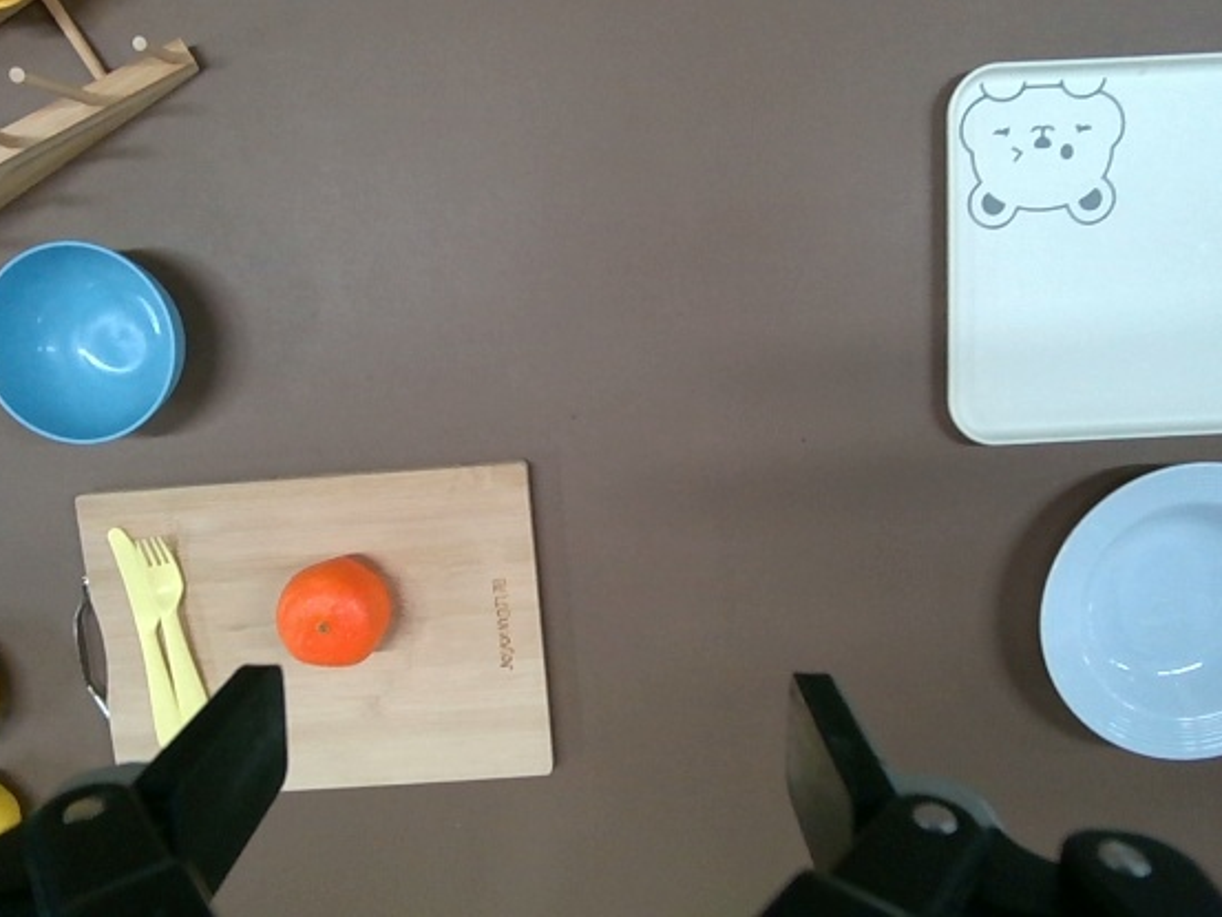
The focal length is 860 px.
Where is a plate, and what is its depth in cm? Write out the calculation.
Pixel: (1167, 597)
Edges: (1166, 469), (1166, 756)
Size in the image = 756 - 469 = 287 px
Physical size ≈ 21.7 cm
Depth = focal length * physical size / size in the image = 860 * 21.7 / 287 = 65.0 cm
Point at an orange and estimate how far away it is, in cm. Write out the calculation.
Pixel: (336, 602)
Edges: (277, 609), (392, 609)
Size in the image = 392 - 277 = 115 px
Physical size ≈ 7.6 cm
Depth = focal length * physical size / size in the image = 860 * 7.6 / 115 = 56.8 cm
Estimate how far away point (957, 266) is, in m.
0.606
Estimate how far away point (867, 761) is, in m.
0.120
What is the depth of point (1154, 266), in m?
0.605
